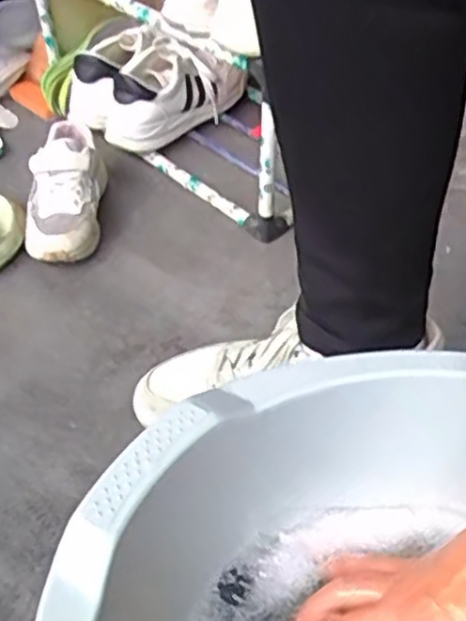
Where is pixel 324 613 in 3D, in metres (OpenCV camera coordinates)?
(0.052, 0.172, 0.407)

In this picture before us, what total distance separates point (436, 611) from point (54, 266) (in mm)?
527

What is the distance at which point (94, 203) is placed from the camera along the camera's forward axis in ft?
2.521

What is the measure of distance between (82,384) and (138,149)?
357 millimetres

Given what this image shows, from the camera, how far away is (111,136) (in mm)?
891

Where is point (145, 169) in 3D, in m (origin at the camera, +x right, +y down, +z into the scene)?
(-0.110, -0.174, 0.887)

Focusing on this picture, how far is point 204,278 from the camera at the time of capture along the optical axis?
2.468 feet

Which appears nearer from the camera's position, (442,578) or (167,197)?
(442,578)

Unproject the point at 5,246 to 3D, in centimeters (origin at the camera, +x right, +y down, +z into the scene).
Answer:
(-24.3, -6.8, 74.9)

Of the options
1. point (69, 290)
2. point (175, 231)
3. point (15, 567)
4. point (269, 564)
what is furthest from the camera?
point (175, 231)

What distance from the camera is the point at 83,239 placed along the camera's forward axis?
745 mm

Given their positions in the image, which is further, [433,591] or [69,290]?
[69,290]

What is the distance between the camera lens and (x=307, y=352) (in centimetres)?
53.9

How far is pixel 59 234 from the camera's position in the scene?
0.731m

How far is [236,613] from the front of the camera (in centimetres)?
43.7

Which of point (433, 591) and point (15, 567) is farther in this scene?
point (15, 567)

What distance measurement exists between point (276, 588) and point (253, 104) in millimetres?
698

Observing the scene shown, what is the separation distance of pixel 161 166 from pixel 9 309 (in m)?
0.279

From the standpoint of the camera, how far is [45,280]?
748 millimetres

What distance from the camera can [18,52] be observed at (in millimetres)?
979

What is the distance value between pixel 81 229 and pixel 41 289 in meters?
0.075

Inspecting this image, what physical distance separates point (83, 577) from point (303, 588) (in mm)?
174

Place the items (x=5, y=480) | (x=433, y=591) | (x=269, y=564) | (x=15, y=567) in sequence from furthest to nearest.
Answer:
1. (x=5, y=480)
2. (x=15, y=567)
3. (x=269, y=564)
4. (x=433, y=591)
